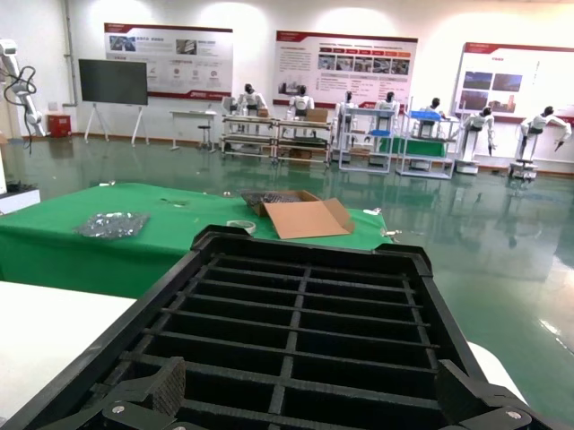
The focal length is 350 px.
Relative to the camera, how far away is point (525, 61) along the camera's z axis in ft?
18.772

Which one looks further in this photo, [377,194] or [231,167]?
[231,167]

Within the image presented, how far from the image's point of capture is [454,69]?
19.667 ft

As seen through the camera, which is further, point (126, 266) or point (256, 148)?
point (256, 148)

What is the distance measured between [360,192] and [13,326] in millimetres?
4617

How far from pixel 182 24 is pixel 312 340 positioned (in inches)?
309.32

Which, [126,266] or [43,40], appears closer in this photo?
[126,266]

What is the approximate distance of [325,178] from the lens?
5452 millimetres

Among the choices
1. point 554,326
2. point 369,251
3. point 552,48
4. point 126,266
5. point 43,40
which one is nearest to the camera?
point 369,251

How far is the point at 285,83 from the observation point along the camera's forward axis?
6772 mm

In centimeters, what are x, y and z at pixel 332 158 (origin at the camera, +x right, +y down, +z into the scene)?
(80.6, -110.2, 654.5)

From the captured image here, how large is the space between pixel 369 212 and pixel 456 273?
5.761ft

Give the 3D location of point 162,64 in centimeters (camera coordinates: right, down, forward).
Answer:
(-254.7, -308.2, 705.0)

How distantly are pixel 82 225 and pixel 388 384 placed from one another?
981mm

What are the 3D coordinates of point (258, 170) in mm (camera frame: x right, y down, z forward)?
(-481, -746, 5623)

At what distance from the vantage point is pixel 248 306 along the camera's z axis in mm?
417

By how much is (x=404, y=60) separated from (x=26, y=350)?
6846 mm

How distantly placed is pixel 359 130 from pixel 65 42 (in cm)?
587.5

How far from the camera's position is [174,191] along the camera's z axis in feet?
4.912

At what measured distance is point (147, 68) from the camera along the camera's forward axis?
7.051 meters

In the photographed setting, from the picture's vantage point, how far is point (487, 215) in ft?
14.160

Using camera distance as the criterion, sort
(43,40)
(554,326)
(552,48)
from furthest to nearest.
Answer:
1. (43,40)
2. (552,48)
3. (554,326)

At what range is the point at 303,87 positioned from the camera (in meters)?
6.707
